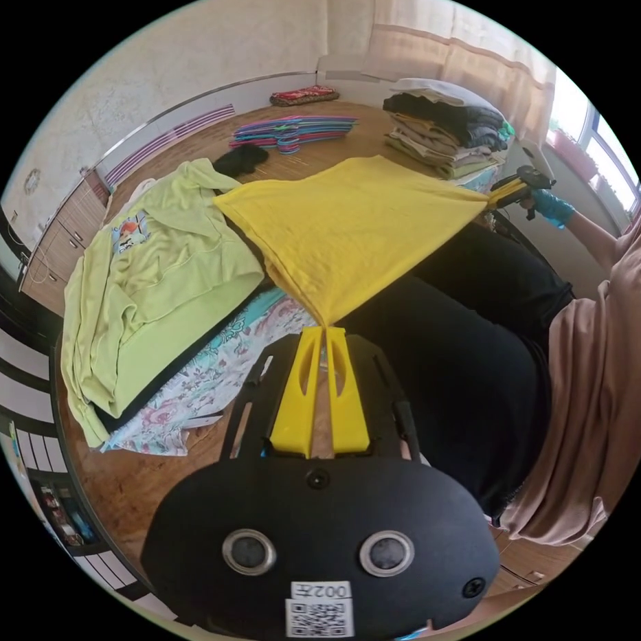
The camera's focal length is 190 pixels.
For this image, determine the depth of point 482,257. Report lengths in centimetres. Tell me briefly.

Point 482,257 is at a depth of 27.2 cm.

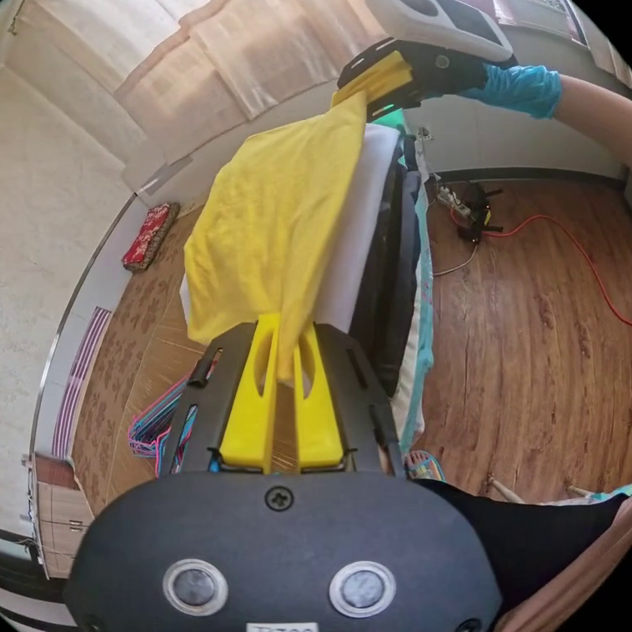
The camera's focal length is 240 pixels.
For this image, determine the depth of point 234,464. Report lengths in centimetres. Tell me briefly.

Point 234,464 is at a depth of 5.9 cm.

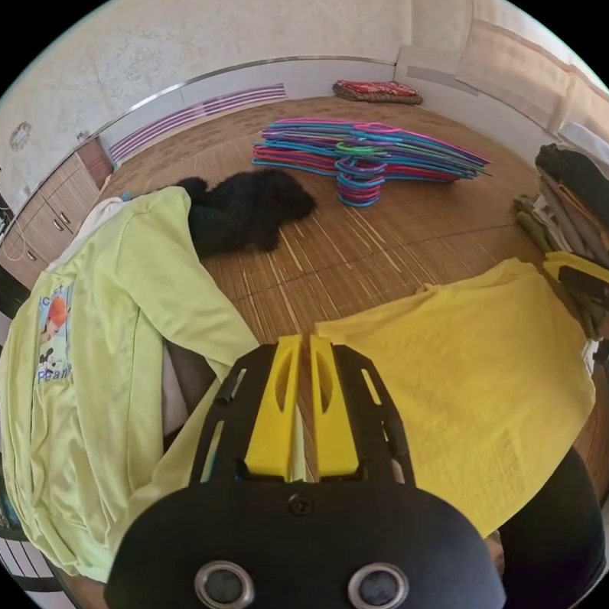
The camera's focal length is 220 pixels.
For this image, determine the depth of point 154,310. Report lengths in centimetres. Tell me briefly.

Point 154,310 is at a depth of 17.9 cm.

